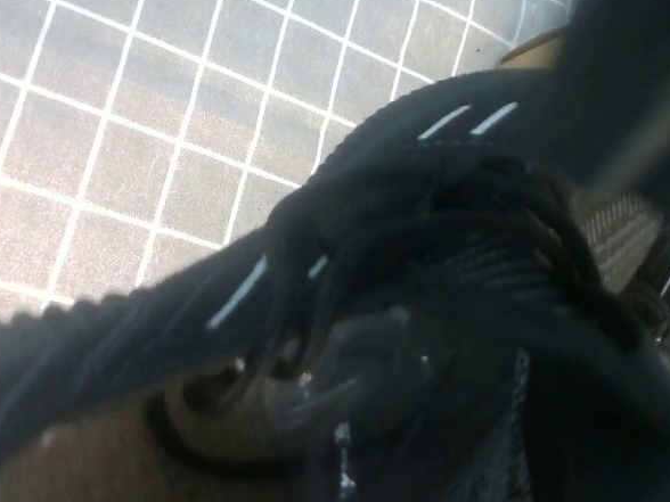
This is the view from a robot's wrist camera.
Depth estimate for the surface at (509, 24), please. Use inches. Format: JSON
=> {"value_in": 18.8}
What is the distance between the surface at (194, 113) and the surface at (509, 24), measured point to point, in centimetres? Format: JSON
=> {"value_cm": 23.6}
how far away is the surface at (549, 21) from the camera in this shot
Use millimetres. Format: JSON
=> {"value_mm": 493}
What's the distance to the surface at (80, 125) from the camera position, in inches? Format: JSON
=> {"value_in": 13.6}
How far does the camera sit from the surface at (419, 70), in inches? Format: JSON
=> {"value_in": 17.3}
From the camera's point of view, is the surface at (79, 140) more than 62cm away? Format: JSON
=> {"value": false}
